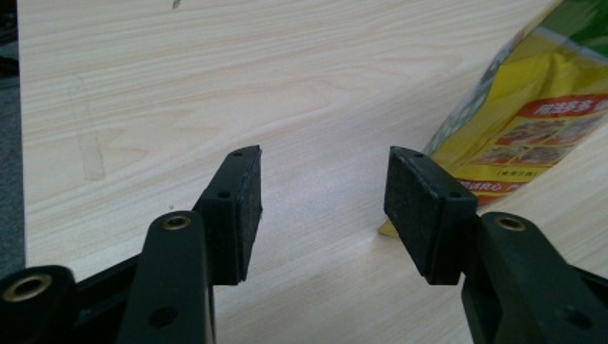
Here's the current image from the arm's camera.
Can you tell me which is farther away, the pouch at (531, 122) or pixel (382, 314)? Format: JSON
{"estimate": "pixel (382, 314)"}
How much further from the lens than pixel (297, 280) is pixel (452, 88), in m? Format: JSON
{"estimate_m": 0.086}
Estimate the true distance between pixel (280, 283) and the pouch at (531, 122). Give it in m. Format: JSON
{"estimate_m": 0.110}
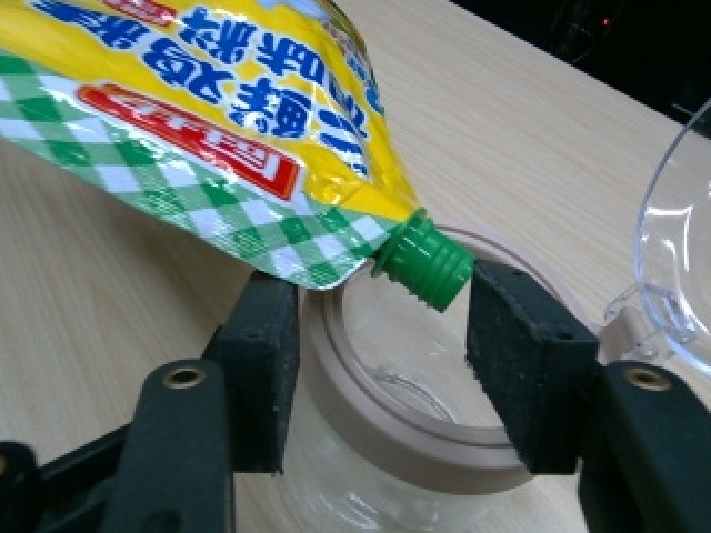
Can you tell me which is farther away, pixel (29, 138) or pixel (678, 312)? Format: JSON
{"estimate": "pixel (678, 312)"}
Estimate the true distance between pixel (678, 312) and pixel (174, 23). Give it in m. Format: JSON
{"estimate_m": 0.152}
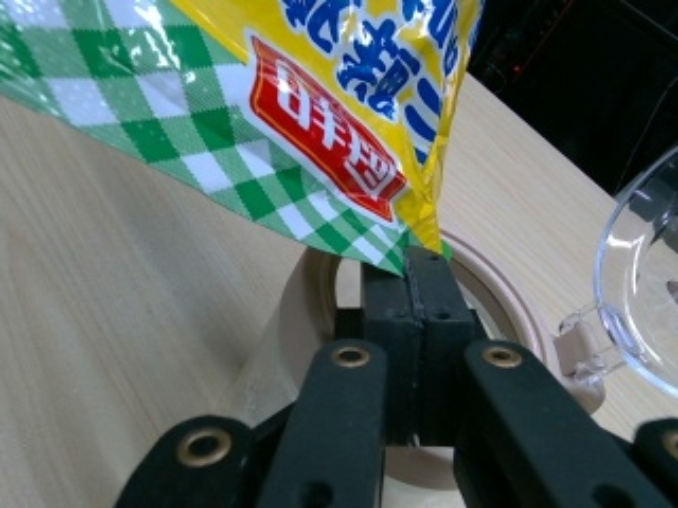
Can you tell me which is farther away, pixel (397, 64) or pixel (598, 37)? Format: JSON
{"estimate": "pixel (598, 37)"}
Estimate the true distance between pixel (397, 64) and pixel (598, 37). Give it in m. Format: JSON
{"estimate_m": 1.879}
